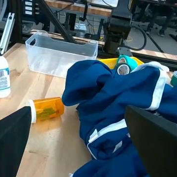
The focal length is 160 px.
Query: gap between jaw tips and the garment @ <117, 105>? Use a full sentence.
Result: The distance separating the garment @ <117, 105> from the fingertips is 0.116 meters.
